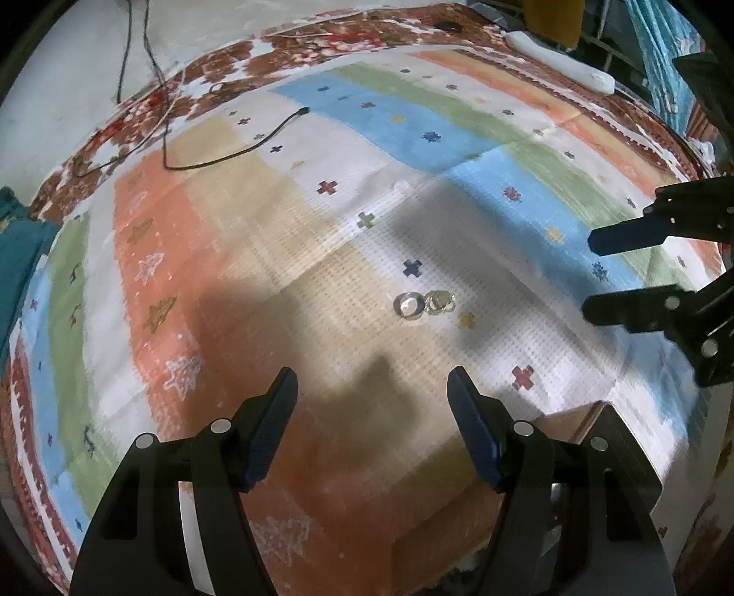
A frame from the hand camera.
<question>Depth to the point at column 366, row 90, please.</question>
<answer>14.0 inches, roughly.</answer>
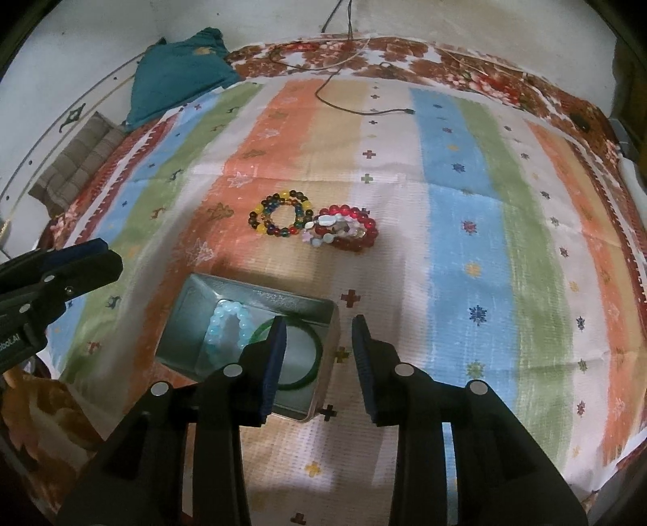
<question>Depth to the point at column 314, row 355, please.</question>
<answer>8.7 inches, roughly.</answer>
